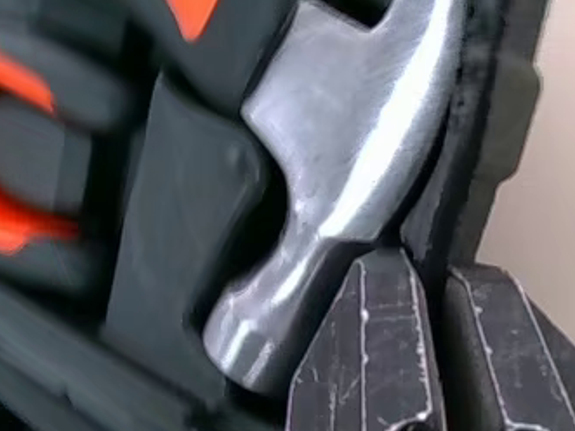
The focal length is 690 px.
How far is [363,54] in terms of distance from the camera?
0.329 ft

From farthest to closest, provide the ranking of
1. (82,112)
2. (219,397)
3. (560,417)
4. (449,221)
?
(82,112), (219,397), (449,221), (560,417)

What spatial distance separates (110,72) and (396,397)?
0.324 ft

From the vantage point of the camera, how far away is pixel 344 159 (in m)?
0.102

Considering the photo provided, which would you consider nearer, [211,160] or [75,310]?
[211,160]

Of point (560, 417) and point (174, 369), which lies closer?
point (560, 417)

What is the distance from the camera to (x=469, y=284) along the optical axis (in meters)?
0.086

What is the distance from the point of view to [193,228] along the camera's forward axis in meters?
0.121

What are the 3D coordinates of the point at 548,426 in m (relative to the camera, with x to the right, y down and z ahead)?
(0.024, 0.019, 0.059)

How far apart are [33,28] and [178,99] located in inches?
1.79

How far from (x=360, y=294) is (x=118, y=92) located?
7.6cm

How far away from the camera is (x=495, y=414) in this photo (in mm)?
62

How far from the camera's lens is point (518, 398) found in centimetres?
6.3

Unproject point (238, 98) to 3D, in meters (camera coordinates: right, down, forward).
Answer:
(-0.008, -0.020, 0.120)

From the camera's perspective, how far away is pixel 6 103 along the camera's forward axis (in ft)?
0.460

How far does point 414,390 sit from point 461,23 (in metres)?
0.050

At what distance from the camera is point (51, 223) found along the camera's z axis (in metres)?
0.149

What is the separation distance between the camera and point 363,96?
0.329ft

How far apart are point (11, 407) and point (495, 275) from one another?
0.339ft

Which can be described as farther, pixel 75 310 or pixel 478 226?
pixel 75 310

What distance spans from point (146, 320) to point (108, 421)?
20mm

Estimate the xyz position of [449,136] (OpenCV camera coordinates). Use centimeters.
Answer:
(2.2, -1.1, 9.2)

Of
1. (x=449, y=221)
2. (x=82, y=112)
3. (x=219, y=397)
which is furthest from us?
(x=82, y=112)
